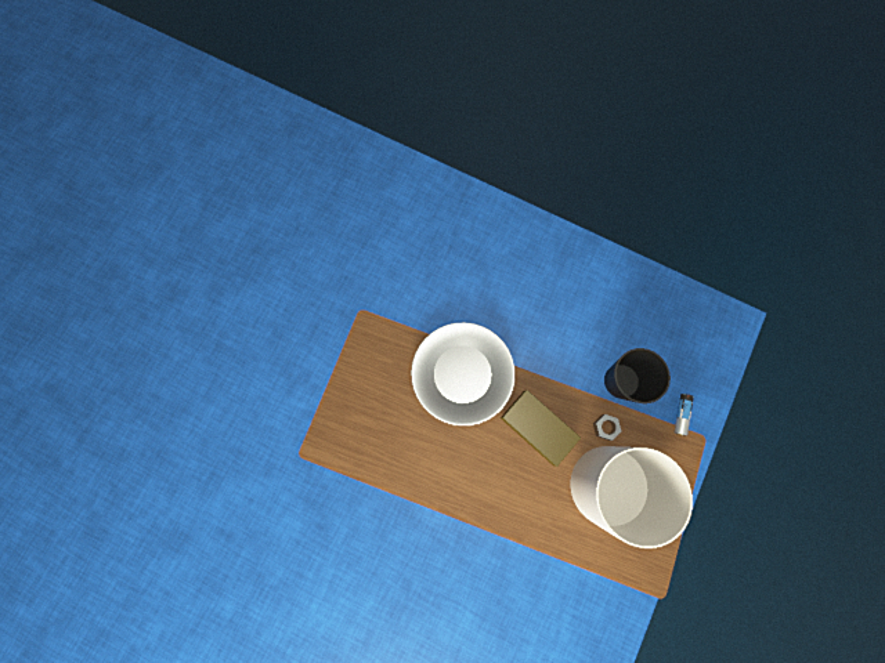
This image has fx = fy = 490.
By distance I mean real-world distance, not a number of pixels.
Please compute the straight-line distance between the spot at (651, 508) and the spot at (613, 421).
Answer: around 14.8 cm
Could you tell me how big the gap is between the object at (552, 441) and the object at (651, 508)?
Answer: around 2.6 cm
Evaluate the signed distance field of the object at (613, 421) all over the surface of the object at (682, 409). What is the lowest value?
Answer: around 9.5 cm
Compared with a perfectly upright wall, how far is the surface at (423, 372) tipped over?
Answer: around 67 deg
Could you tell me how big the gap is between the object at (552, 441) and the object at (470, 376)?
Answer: around 1.0 cm
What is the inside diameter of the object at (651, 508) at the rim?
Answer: around 13.1 cm
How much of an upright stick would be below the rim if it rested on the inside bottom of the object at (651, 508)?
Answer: around 14.1 cm
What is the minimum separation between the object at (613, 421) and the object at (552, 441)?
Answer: around 3.4 cm
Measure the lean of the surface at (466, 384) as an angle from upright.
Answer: around 90 deg
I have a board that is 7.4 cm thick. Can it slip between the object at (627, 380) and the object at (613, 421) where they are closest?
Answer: no
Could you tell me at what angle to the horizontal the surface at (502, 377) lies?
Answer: around 23 deg
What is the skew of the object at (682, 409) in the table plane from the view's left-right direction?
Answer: around 75 deg
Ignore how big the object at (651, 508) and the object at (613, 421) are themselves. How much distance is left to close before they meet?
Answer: around 1.0 cm
